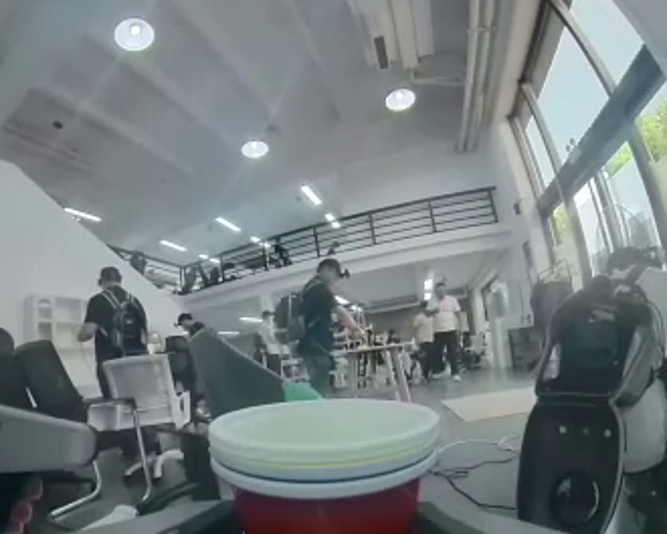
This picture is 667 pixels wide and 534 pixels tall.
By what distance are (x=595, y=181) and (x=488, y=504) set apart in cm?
369.0

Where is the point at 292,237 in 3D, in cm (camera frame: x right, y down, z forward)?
(-92.3, -67.1, 696.5)

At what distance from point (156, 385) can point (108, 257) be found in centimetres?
319.8

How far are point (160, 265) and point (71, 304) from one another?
456.6cm

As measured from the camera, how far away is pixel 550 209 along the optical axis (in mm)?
4110

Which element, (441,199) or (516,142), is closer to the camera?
(516,142)

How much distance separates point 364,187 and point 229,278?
3.776 meters

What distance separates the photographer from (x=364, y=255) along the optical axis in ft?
20.226

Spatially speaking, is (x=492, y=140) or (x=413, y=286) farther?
(x=413, y=286)

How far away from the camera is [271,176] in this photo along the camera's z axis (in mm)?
7168

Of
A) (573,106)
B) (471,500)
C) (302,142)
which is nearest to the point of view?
(471,500)

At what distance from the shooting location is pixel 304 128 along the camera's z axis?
6.396m

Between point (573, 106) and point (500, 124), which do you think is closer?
point (573, 106)

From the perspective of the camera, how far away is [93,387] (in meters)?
3.037

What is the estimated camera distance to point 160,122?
214.37 inches

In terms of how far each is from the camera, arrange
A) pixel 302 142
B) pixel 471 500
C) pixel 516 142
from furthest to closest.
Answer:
pixel 302 142, pixel 516 142, pixel 471 500

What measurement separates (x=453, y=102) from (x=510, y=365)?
5043mm

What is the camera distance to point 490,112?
4.981 metres

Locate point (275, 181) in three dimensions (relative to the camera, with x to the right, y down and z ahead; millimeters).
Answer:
(-1313, -2014, 7183)

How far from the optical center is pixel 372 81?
5426mm

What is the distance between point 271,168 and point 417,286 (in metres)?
4.216

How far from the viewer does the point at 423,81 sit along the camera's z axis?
5.044 m

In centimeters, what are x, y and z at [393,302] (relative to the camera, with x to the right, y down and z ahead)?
(138.0, 78.6, 698.6)
